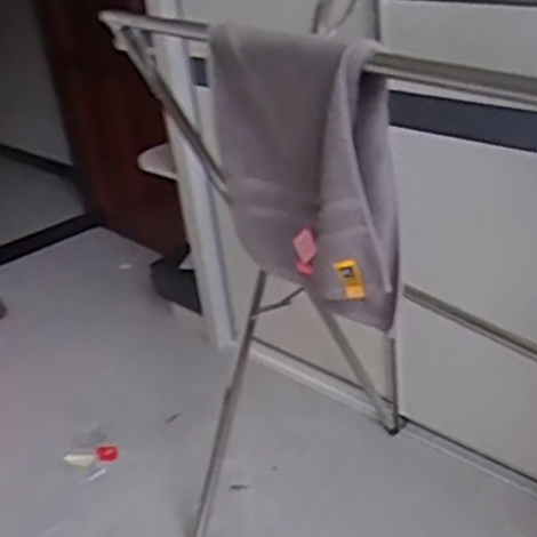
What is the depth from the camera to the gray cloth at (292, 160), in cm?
100.8
